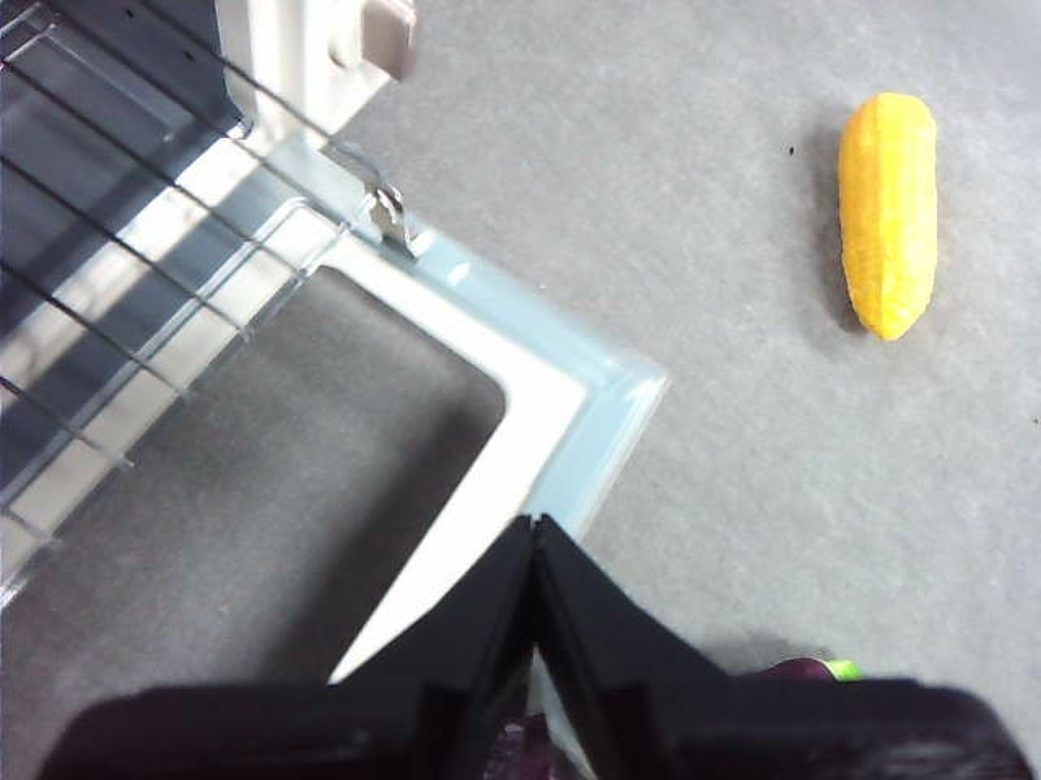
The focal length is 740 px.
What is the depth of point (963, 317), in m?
0.388
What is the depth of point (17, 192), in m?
0.255
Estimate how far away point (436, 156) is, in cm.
33.5
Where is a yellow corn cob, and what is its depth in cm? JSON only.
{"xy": [890, 213], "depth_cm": 34.9}
